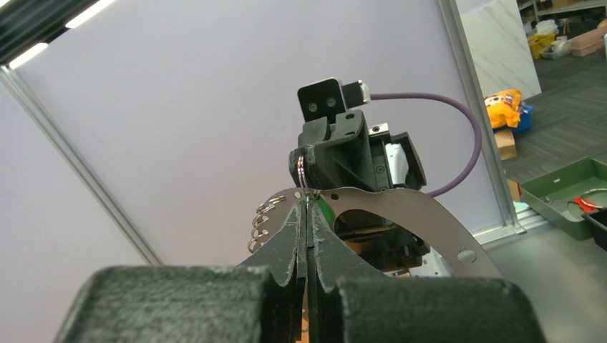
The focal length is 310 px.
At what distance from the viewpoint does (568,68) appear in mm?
3668

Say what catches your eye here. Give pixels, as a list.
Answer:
- keyring [302,171]

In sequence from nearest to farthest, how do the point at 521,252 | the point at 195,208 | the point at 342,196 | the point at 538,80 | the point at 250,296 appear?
1. the point at 250,296
2. the point at 342,196
3. the point at 521,252
4. the point at 195,208
5. the point at 538,80

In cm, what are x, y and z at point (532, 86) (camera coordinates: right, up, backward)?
(254.6, 101.1, -348.0)

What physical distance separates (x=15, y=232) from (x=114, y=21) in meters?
0.717

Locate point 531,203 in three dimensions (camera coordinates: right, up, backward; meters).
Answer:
(0.593, -0.076, -0.817)

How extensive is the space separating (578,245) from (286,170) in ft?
2.290

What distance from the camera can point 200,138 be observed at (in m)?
0.812

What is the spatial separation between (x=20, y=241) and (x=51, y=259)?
0.099m

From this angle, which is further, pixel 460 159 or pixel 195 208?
pixel 195 208

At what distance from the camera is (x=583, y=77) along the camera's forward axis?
3.295 meters

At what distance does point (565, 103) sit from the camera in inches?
116.93

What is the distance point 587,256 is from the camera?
0.651 meters

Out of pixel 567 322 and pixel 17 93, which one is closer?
pixel 567 322

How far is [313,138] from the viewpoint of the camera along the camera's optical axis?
0.237 meters

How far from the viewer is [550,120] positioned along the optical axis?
2831mm

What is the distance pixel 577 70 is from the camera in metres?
3.503

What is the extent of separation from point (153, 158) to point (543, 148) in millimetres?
2859
